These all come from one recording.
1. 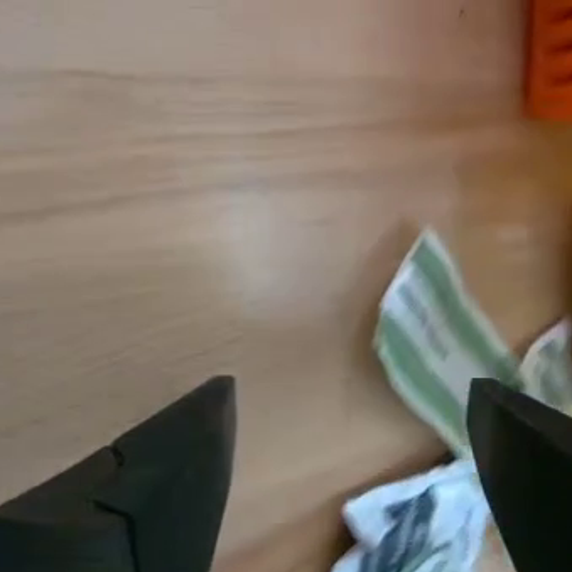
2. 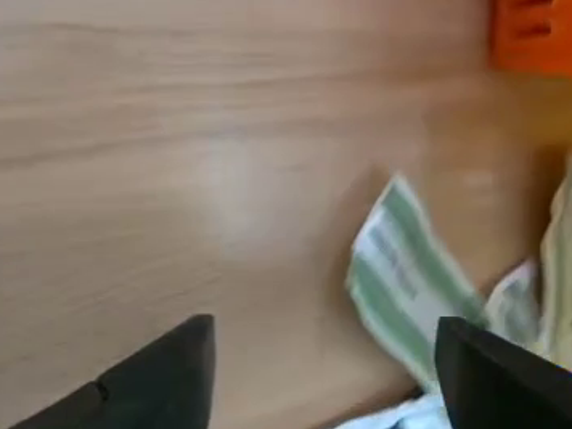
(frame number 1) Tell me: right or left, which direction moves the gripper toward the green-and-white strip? Right
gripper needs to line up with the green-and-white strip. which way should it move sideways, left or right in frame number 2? Right
